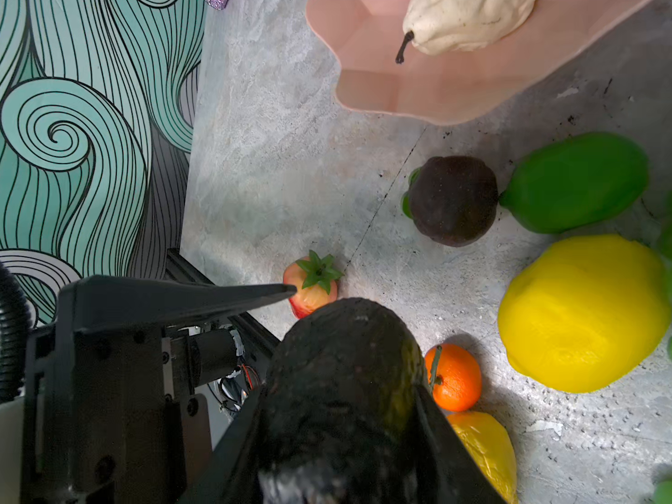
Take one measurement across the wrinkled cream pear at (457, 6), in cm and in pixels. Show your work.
Actual span ~ 7.6 cm
Edge pixels: (408, 6), (533, 6)
Apparent span = 533 - 408 = 125 px
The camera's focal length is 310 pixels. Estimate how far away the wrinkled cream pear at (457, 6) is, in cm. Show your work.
Distance = focal length * actual span / apparent span = 310 * 7.6 / 125 = 18.8 cm
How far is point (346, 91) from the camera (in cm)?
24.2
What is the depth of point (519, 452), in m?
0.212
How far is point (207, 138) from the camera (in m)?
0.540
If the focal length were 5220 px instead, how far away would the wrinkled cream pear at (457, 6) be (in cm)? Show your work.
Distance = focal length * actual span / apparent span = 5220 * 7.6 / 125 = 317.4 cm
